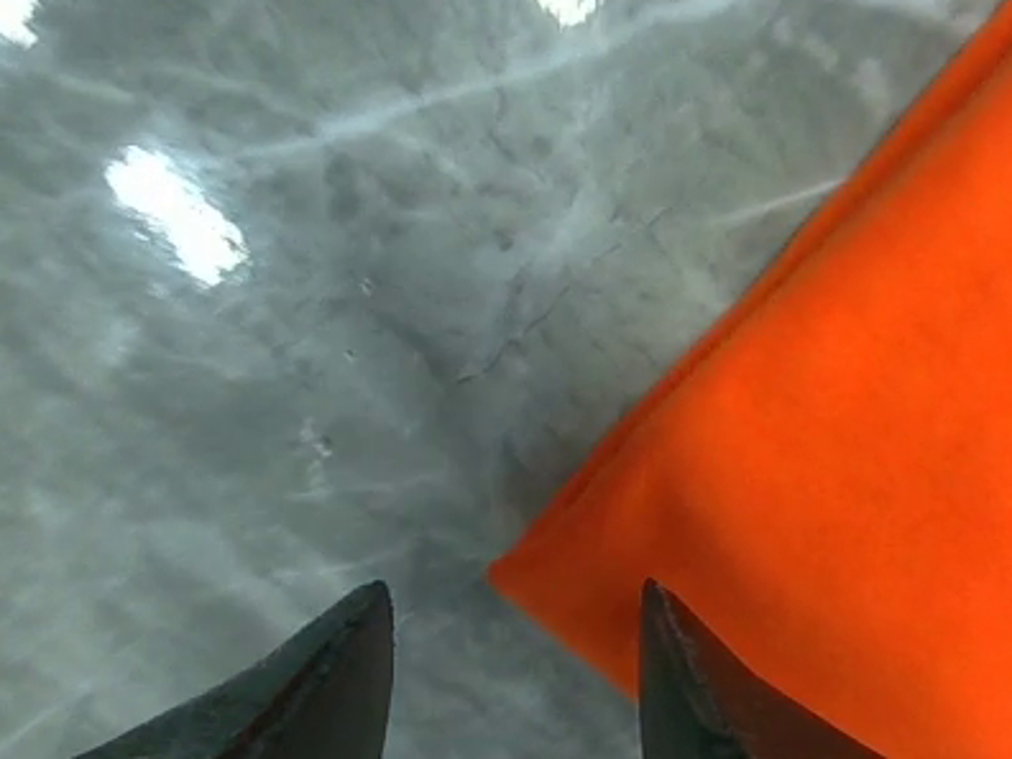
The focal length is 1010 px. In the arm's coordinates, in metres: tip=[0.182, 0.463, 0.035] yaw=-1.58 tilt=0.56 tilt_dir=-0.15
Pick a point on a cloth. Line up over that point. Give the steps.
Cloth: at (995, 474)
Where the gripper would land: (506, 566)
Gap right in the picture ~ 0.079 m
Gap up in the picture ~ 0.016 m
Picture right, in the arm's axes = (cos(yaw), sin(yaw)) = (cos(-1.58), sin(-1.58)) = (-0.009, -1.000)
Picture up, in the arm's axes = (-sin(yaw), cos(yaw)) = (1.000, -0.009)
Move = gap right * picture right + gap up * picture up = 0.079 * (-0.009, -1.000) + 0.016 * (1.000, -0.009) = (0.015, -0.079) m
New position = tip + move = (0.182, 0.463) + (0.015, -0.079) = (0.197, 0.384) m
Length of the move = sqrt(0.015**2 + (-0.079)**2) = 0.080 m
Already lined up (within 0.02 m)? 0.080 >= 0.02, so no
